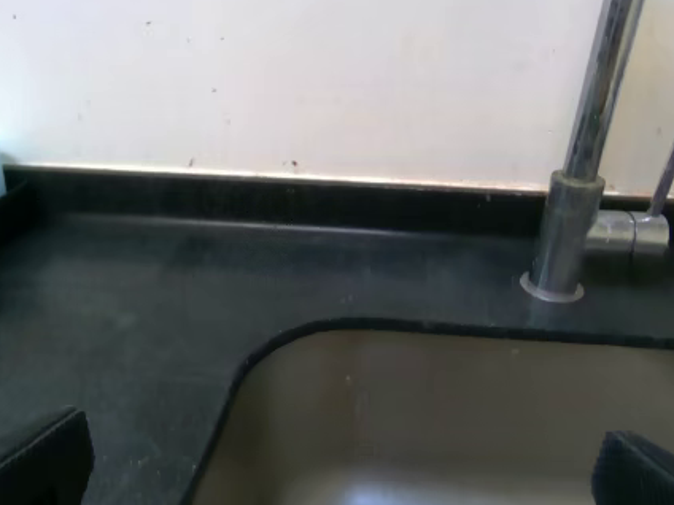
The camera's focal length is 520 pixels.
How far does the tap at x=596, y=132 lie from the point of view of this shot?
[A] 61.1 centimetres
[B] 175.4 centimetres
[C] 36.1 centimetres
[D] 103.6 centimetres
-> C
Which way is the tap at x=596, y=132 from the fingertips, left or right, and how far?
[A] 17.1 centimetres to the left
[B] 17.1 centimetres to the right
-> B
